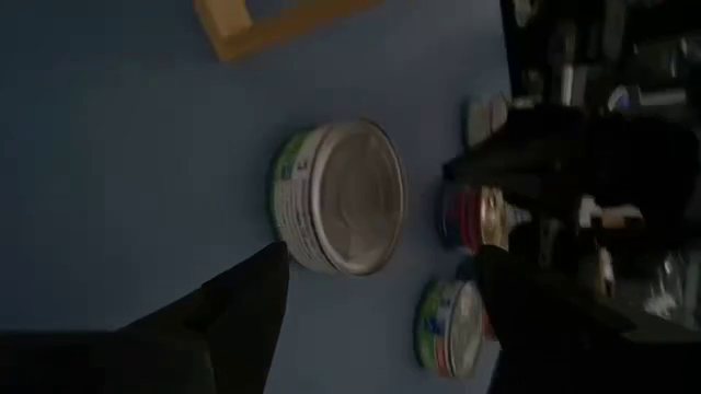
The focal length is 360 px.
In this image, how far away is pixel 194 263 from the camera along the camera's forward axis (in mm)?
157

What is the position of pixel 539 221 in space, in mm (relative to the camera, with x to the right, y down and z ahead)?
(131, 15, 248)

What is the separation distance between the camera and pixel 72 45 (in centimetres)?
12.2

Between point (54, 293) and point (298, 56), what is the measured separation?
162mm

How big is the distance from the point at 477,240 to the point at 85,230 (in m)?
0.280

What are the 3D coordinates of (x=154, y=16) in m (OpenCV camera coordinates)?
(-0.081, -0.075, 0.144)

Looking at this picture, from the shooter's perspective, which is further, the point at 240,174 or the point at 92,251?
the point at 240,174

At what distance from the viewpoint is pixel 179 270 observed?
5.94 inches

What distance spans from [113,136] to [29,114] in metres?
0.024

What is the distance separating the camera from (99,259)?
0.128 metres

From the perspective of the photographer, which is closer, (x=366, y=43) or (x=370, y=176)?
(x=370, y=176)

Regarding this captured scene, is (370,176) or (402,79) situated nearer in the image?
(370,176)

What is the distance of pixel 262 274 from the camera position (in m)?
0.083

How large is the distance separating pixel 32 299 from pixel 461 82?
1.361 ft

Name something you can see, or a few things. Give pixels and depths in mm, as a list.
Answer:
- green label (289, 160): 183 mm

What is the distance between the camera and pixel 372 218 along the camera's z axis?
201 millimetres

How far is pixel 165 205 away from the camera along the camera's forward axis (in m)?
0.147

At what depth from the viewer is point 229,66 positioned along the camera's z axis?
17.1 centimetres
